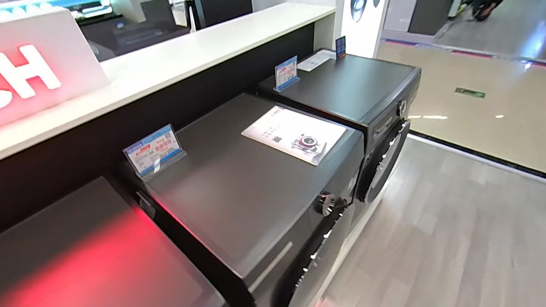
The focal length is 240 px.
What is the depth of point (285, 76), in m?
1.055
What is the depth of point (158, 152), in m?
0.709
